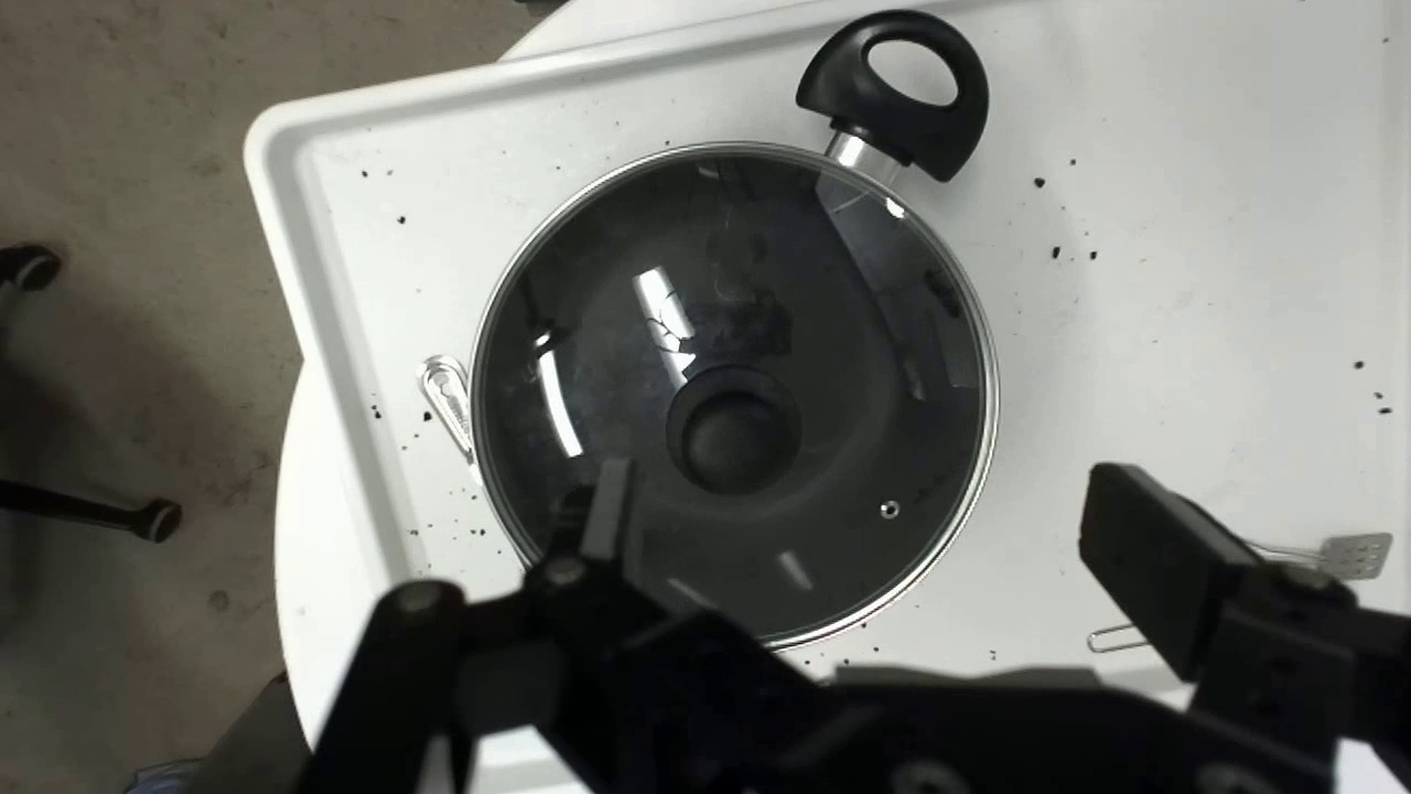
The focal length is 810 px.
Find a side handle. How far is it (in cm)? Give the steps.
Position in the image: (948, 120)
Endpoints: (828, 40), (983, 126)
Span in the image = √((983 − 828)² + (126 − 40)²) = 177 px
True span ≈ 7.5 cm
Distance = focal length × true span / span in the image = 810 × 7.5 / 177 = 34.3 cm
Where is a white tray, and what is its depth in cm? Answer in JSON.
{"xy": [1201, 254], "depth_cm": 47.0}
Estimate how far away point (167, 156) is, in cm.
125.5
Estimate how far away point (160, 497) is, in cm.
142.2
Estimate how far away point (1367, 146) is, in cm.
45.2
